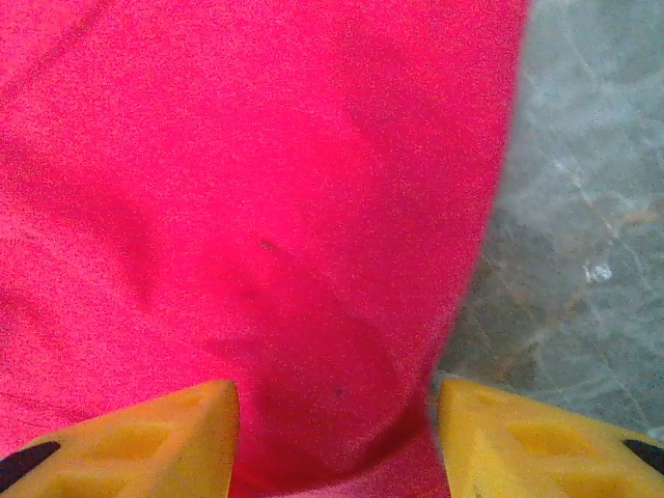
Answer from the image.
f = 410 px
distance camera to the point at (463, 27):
80 mm
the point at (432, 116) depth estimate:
86 mm
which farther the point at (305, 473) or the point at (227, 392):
the point at (305, 473)
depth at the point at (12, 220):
113 mm
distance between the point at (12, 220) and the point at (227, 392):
83 mm
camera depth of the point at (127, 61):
99 mm
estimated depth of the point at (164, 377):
117 mm
